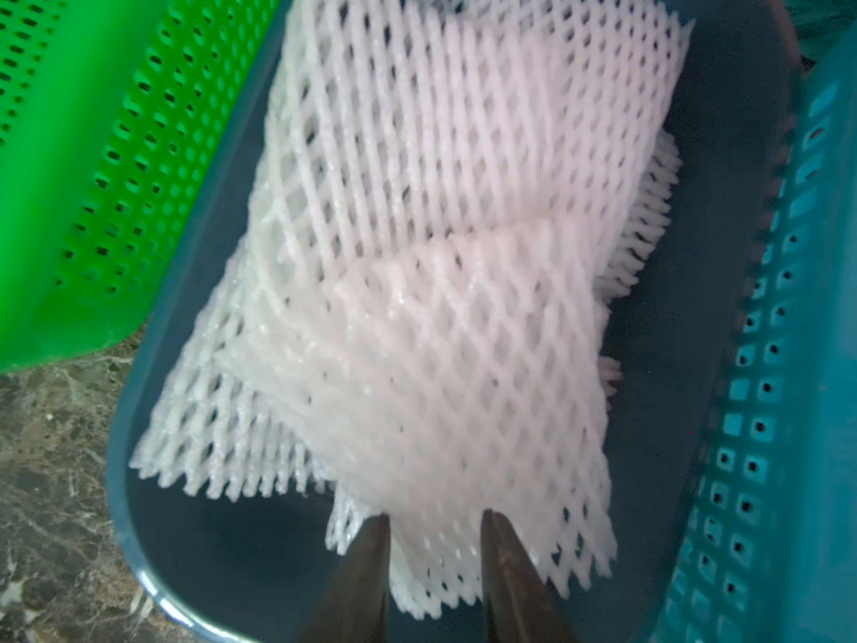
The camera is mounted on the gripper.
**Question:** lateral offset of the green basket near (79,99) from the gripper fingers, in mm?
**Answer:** Left by 73 mm.

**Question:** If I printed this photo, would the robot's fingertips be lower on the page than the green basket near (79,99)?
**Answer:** Yes.

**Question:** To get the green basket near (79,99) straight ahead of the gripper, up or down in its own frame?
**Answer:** Up.

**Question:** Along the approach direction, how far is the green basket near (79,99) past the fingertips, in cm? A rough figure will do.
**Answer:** 2 cm.

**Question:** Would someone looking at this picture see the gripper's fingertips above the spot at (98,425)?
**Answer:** No.

